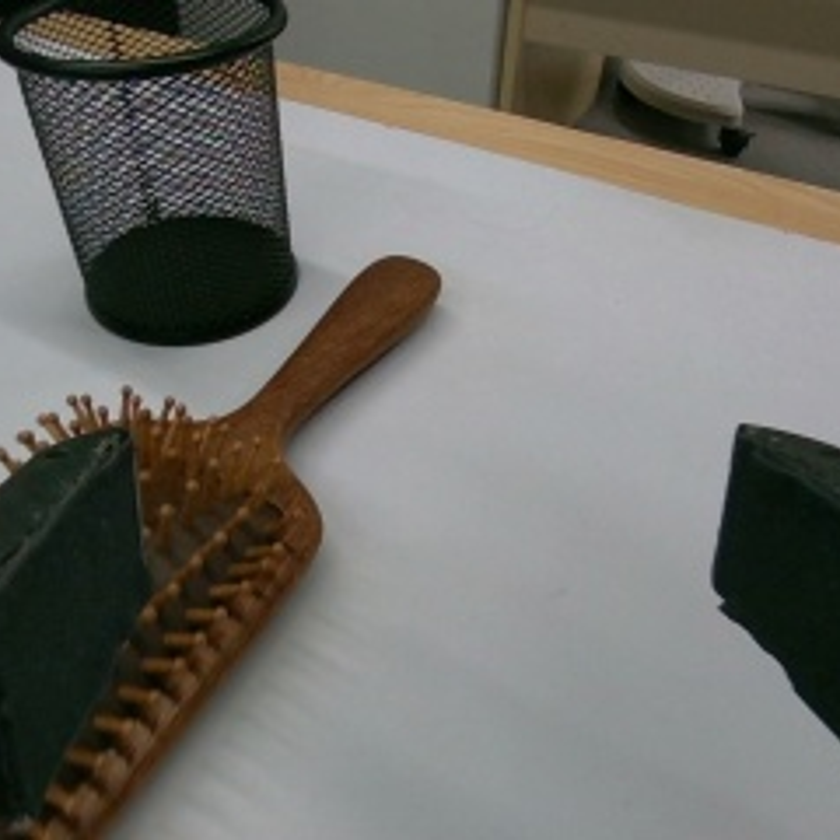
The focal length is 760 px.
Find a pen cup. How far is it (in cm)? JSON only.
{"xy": [141, 71], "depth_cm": 20.9}
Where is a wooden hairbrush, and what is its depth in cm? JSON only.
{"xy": [229, 516], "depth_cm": 19.1}
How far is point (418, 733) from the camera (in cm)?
17.2
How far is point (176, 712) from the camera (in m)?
0.164
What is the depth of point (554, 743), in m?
0.170
